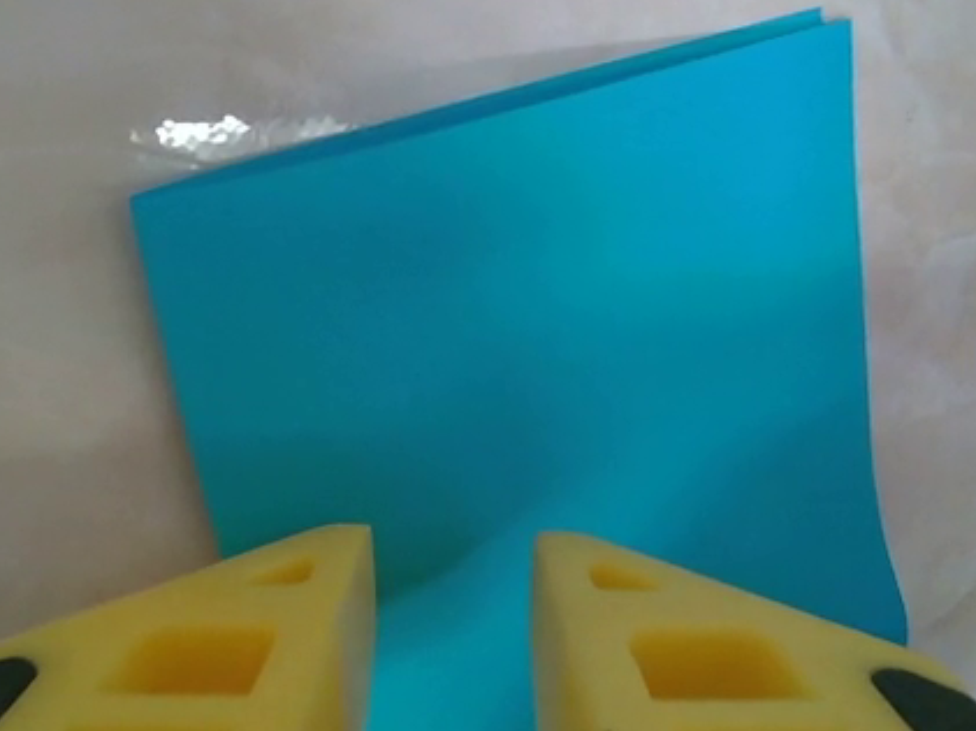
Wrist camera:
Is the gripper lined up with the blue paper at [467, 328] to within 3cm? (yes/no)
Yes

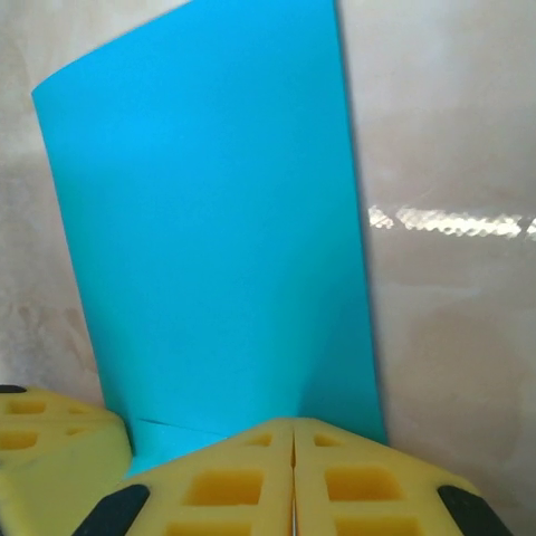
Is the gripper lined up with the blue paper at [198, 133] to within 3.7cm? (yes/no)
No

